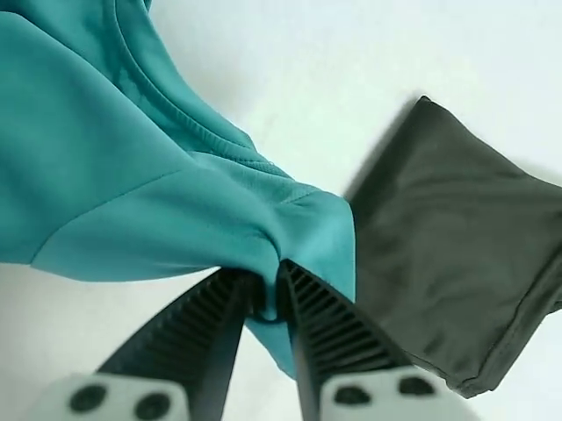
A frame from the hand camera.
Give me the depth of the spot at x=448, y=184. (Unit: centimeters) A rough figure will do. Reply in plain English.

The spot at x=448, y=184 appears at a camera distance of 26cm.

What's the depth to the spot at x=320, y=165 (centimeters)? A rough figure will do. Reply in plain English.

The depth of the spot at x=320, y=165 is 26cm.

How far would I have to move to get from the spot at x=406, y=391 to the spot at x=448, y=184 in a straight line (centimeters)? A rough figure will do. Reply in plain English.

The vector from the spot at x=406, y=391 to the spot at x=448, y=184 has a length of 22cm.

